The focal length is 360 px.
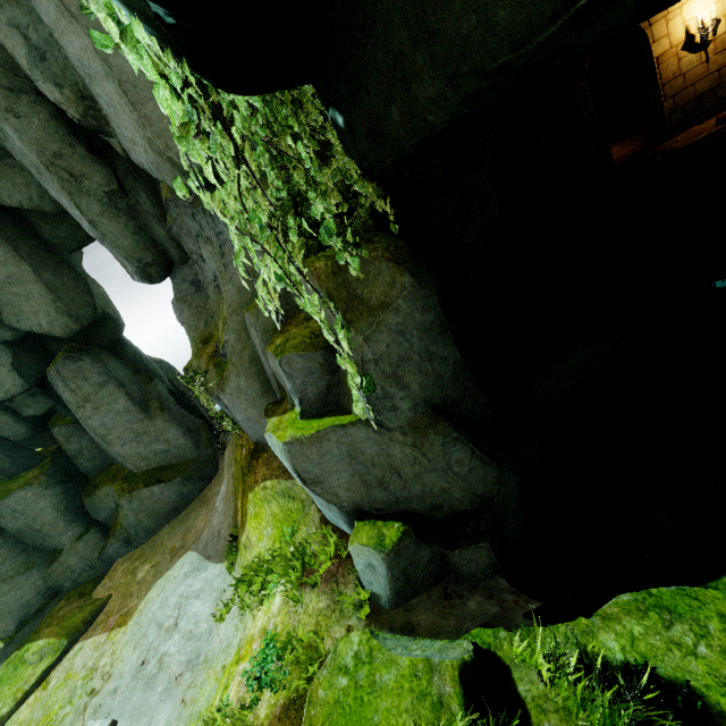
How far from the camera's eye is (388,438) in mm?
5219

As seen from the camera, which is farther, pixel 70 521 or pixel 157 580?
pixel 70 521

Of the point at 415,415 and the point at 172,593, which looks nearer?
the point at 415,415

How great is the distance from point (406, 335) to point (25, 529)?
1581 cm

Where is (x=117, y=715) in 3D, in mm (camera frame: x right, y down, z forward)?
(-5040, 7228, 7449)

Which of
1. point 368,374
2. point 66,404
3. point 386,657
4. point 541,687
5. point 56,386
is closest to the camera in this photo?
point 368,374

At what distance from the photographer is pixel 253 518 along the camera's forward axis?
26.5 feet

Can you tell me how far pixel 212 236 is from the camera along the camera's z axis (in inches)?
306

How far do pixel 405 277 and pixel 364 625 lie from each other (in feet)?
16.1

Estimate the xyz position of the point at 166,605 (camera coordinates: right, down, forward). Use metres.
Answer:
(-5.12, 6.30, 9.44)

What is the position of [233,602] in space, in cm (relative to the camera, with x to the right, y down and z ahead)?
(-282, 521, 788)

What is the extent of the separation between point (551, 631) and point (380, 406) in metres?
3.13

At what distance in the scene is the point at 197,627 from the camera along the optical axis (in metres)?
8.31

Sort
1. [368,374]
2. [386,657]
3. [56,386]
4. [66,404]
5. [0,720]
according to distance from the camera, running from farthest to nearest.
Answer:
[66,404], [56,386], [0,720], [386,657], [368,374]

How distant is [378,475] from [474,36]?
4.96 metres

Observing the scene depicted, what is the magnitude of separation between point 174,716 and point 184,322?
8.58 m

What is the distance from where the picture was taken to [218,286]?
9023 millimetres

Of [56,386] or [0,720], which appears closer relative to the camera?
[0,720]

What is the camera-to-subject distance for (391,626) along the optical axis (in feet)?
16.5

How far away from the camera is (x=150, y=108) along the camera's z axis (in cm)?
590

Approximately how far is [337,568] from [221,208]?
590 centimetres

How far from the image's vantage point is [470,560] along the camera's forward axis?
517 cm

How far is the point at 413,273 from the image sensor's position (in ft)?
15.3
